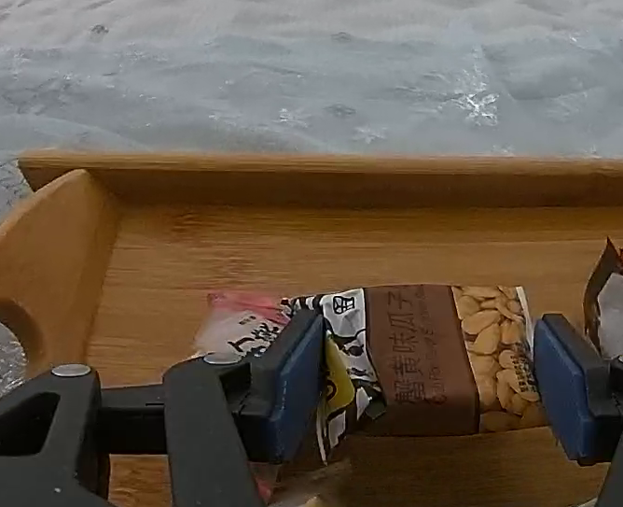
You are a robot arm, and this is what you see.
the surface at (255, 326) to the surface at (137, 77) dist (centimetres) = 21
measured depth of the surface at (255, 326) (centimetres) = 17
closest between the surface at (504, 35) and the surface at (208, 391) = surface at (208, 391)
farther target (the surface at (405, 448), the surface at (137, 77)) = surface at (137, 77)
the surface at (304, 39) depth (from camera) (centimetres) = 38
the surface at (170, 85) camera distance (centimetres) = 34
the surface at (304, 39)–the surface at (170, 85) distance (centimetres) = 9
